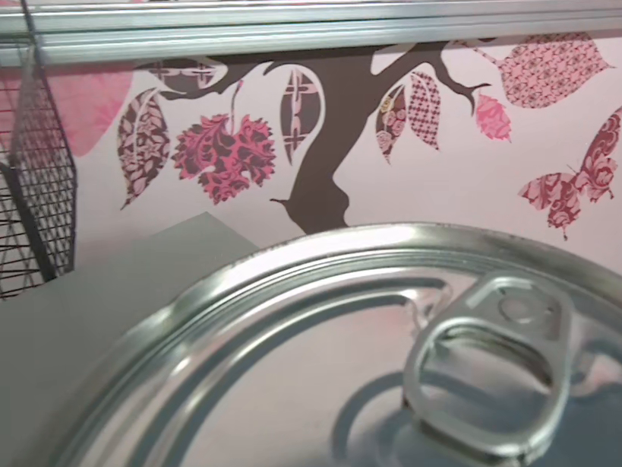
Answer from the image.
From the viewpoint of this photo, point <592, 52> is 53.3 cm away.
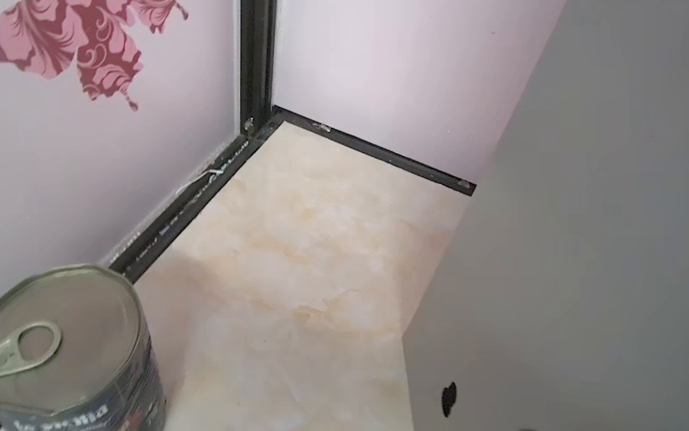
From the viewpoint of this photo, point <103, 278> is 21.5 cm away.
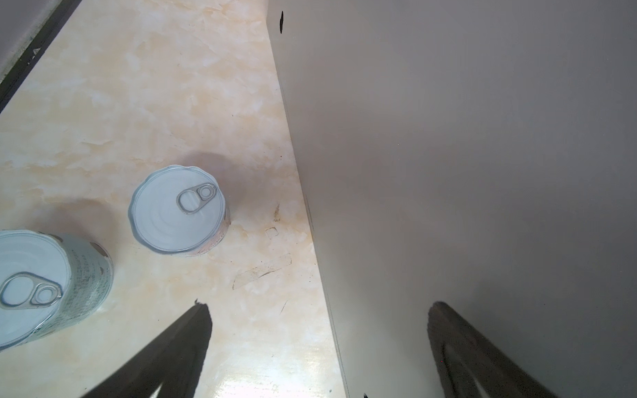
From the viewpoint of this photo, point <213, 353> is 23.6 cm away.
